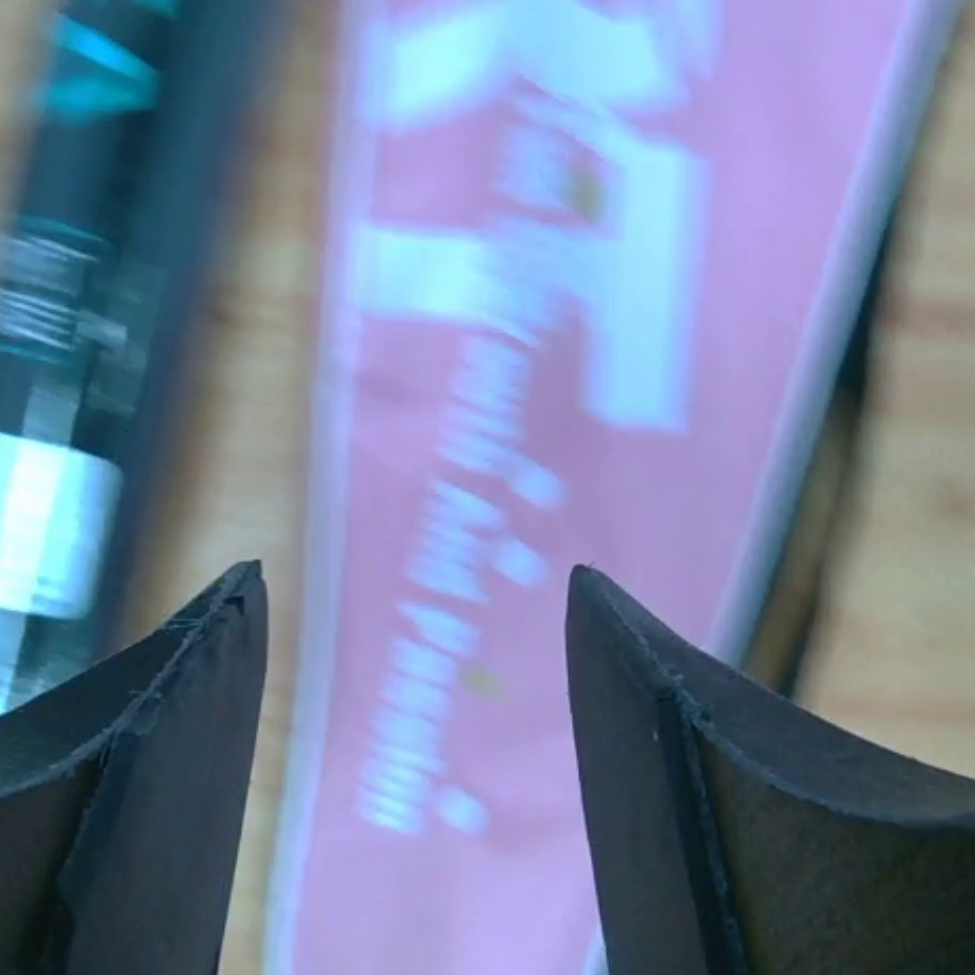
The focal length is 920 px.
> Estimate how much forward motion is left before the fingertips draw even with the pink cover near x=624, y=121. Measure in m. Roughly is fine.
0.17
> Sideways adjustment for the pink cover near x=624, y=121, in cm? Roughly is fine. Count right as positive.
+6
